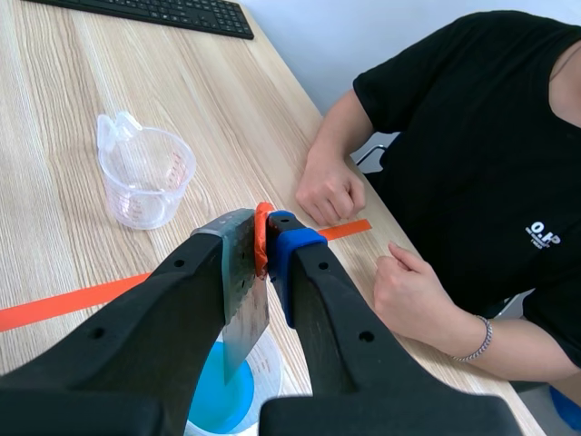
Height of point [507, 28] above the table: 29.3 centimetres.
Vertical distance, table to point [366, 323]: 31.8 centimetres.
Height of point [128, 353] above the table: 30.4 centimetres.
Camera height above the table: 37.4 centimetres.
